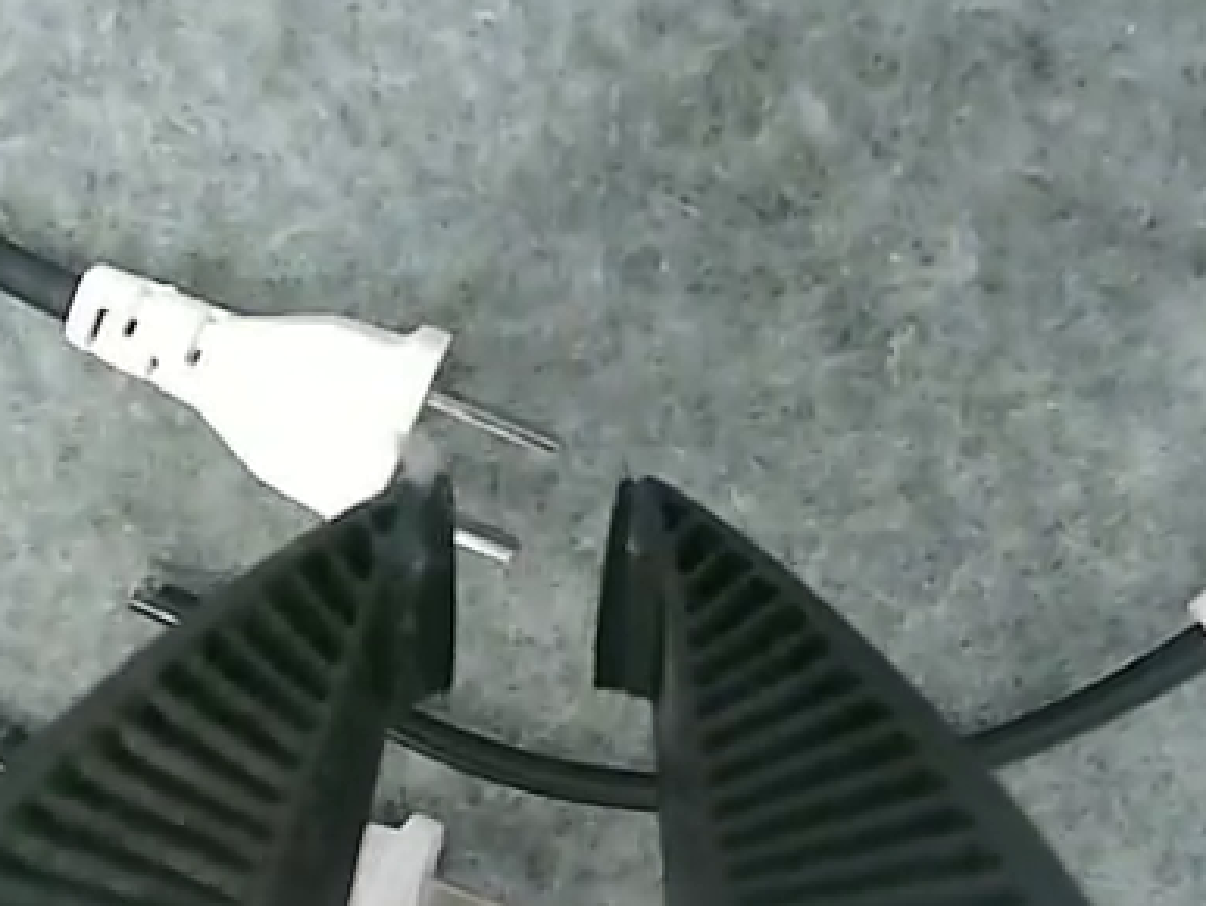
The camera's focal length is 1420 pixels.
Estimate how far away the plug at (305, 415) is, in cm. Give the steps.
Real span ≈ 2.0 cm
Edge pixels: (290, 497), (325, 316)
Span in pixels = √((325 - 290)² + (497 - 316)²) = 184 px
Distance = focal length × real span / span in pixels = 1420 × 2.0 / 184 = 15.4 cm
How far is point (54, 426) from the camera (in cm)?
16.1
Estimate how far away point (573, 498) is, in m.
0.162
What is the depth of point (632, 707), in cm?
16.5
